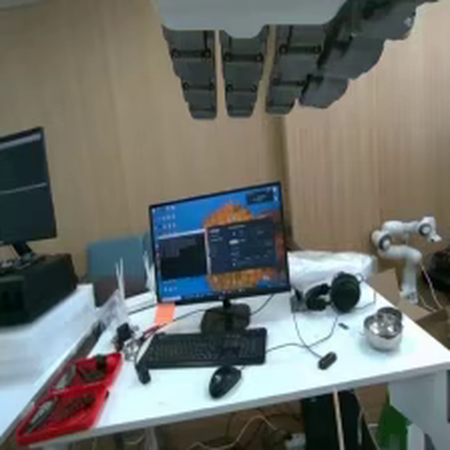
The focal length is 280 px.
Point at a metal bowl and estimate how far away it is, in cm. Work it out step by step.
Location: (384, 328)
Endpoints: (364, 332), (400, 332)
Size in the image = 400 - 364 = 36 px
Physical size ~ 10.3 cm
Distance = focal length * physical size / size in the image = 280 * 10.3 / 36 = 80.1 cm
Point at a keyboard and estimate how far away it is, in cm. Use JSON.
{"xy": [203, 348], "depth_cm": 95.4}
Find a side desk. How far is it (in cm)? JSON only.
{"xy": [282, 376], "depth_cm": 79.1}
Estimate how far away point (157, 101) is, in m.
2.551
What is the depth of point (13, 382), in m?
0.982
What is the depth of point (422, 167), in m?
2.559
